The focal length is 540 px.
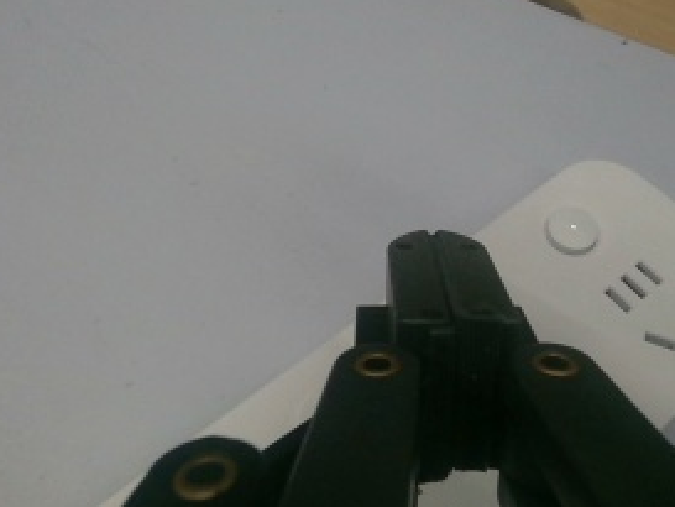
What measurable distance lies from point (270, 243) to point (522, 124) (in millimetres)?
107

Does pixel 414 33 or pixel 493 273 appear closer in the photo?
pixel 493 273

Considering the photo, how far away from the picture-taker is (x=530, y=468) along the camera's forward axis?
0.07 m

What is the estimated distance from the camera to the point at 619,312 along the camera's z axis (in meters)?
0.13

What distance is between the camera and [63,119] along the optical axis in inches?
8.78

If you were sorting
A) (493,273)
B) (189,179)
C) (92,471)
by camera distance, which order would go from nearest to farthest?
(493,273) < (92,471) < (189,179)

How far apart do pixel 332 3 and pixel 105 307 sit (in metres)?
0.17

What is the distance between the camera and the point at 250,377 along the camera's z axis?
0.17 metres

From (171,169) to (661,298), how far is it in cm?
16.9

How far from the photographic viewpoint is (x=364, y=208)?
0.19 meters

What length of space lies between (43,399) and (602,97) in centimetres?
22.5

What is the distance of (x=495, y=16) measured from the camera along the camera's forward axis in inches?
9.19

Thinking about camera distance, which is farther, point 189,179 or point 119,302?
point 189,179

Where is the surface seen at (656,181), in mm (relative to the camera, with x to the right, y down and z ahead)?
(116, -26, 186)

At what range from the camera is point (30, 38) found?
9.80 inches

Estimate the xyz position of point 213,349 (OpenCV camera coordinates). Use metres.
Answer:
(-0.038, 0.030, 0.170)

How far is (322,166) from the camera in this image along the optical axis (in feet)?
0.66

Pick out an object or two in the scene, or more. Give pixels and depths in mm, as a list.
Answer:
- socket (641, 298): 135 mm
